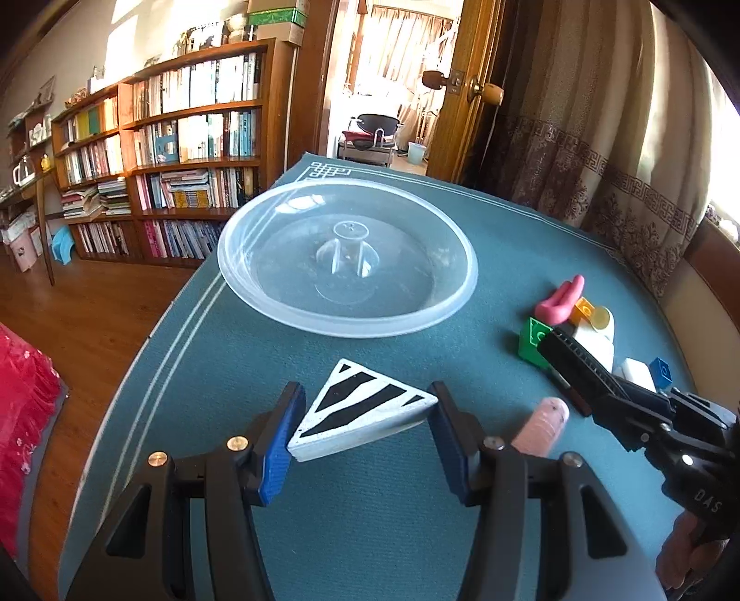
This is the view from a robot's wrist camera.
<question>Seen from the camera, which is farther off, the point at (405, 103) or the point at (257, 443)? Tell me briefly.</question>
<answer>The point at (405, 103).</answer>
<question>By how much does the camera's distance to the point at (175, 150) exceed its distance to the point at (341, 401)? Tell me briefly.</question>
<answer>The gap is 80.4 cm.</answer>
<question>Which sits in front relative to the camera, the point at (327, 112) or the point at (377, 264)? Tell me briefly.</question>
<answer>The point at (377, 264).</answer>
